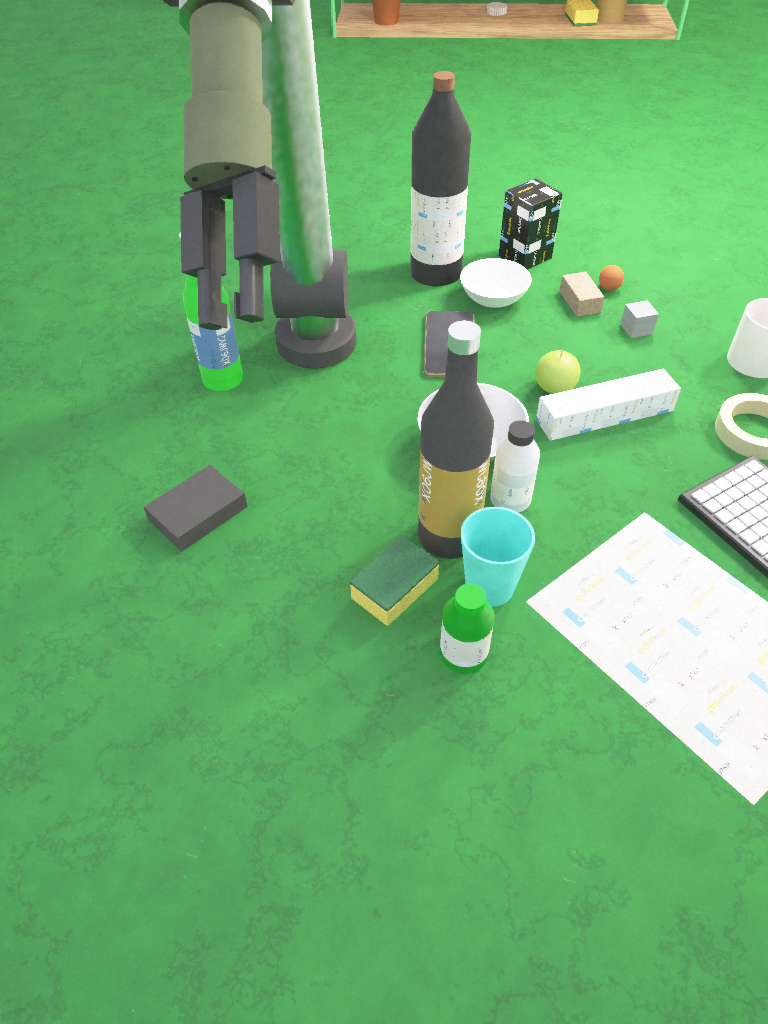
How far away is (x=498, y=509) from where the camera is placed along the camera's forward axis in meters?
0.847

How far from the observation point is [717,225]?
1406 mm

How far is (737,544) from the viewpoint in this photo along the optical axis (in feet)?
3.002

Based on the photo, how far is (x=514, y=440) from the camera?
89.1 centimetres

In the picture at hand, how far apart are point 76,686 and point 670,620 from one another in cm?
65.0

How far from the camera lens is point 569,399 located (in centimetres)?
104.2

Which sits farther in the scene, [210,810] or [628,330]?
[628,330]

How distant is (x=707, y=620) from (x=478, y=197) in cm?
97.3

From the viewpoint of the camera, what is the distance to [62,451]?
105.2cm

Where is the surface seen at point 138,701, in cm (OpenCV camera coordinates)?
(-25.6, 19.8, 80.8)

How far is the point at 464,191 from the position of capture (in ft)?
3.903

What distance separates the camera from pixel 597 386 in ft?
3.471

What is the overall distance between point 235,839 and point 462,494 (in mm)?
409

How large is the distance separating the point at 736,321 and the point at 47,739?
1.127 m

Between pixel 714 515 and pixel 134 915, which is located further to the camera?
pixel 714 515

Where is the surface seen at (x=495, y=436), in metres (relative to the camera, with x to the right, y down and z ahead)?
(0.151, -0.103, 1.051)

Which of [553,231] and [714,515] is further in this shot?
[553,231]
